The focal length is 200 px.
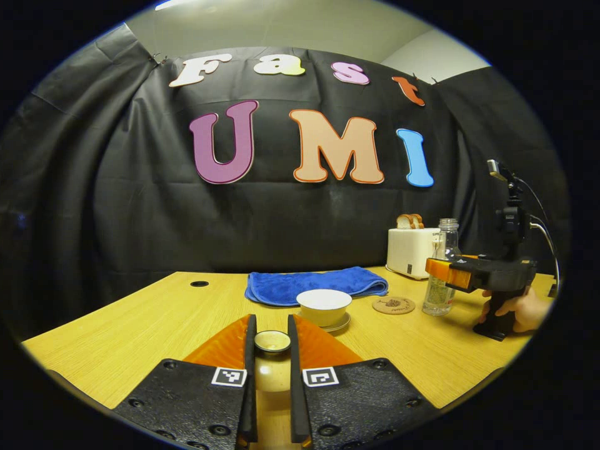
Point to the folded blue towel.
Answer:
(314, 285)

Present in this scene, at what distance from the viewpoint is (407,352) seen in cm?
18.3

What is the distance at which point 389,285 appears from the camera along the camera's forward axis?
0.477 meters

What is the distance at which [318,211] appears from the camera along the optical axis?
0.655 m

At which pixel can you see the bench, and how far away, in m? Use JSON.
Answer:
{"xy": [135, 338], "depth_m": 0.166}

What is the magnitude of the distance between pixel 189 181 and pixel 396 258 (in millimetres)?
753

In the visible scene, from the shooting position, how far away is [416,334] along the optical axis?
0.727 ft

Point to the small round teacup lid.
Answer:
[273, 341]

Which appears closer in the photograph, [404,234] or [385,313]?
[385,313]

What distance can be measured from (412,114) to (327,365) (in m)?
1.133

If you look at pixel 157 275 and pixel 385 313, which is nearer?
pixel 385 313

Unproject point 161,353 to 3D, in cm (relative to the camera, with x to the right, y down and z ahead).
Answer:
(-16.6, 18.6, 15.5)

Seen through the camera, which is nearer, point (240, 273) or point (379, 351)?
point (379, 351)

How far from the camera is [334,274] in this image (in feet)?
1.710

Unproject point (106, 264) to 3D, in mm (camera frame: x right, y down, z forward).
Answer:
(-635, 147, 417)

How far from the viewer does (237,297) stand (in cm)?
41.5

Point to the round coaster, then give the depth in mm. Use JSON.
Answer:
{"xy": [393, 305], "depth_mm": 344}

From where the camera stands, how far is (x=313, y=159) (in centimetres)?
63.7

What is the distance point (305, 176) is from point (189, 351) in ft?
1.987

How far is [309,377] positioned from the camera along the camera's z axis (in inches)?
2.42

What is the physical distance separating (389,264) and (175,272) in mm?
759
